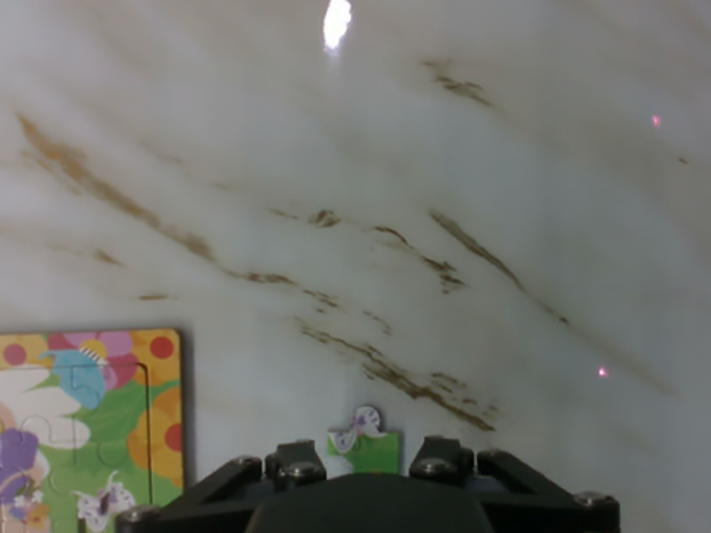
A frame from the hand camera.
* **pixel column 186, row 363 camera depth:** 0.281 m.
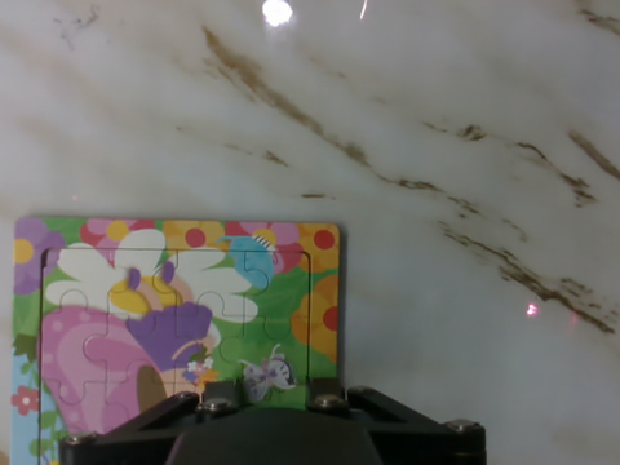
* **pixel column 189, row 222 camera depth:** 0.262 m.
